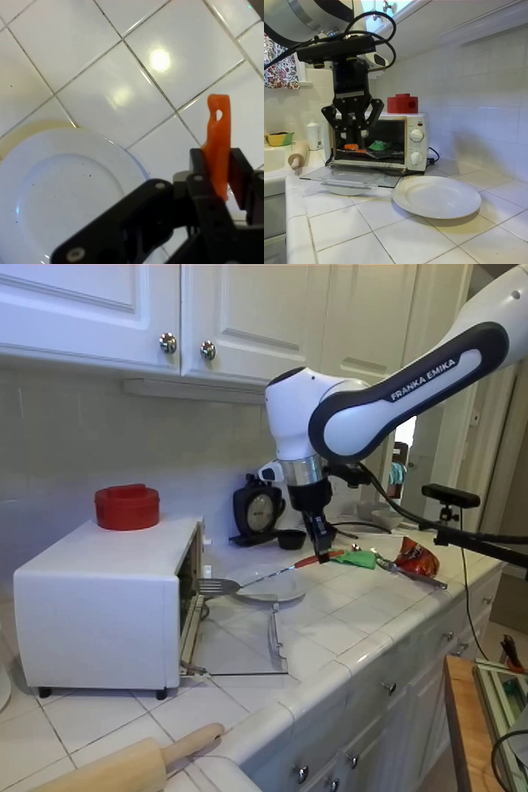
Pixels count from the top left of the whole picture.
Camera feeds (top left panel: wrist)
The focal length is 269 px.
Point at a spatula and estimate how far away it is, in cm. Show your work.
Position in the image: (219, 128)
Endpoints: (201, 146), (230, 148)
Apparent span = √((230 − 201)² + (148 − 146)²) = 29 px
True span ≈ 1.7 cm
Distance from the camera = focal length × true span ÷ apparent span = 269 × 1.7 ÷ 29 = 15.8 cm
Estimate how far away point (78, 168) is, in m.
0.330
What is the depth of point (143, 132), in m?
0.331
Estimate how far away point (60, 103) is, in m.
0.344
